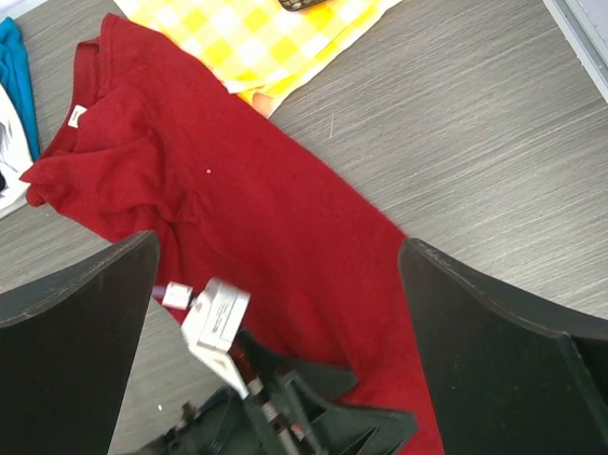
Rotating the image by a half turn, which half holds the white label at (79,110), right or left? Right
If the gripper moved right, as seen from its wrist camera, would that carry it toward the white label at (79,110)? No
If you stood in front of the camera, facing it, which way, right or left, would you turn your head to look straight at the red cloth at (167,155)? Right
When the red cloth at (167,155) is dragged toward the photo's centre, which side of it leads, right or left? Right
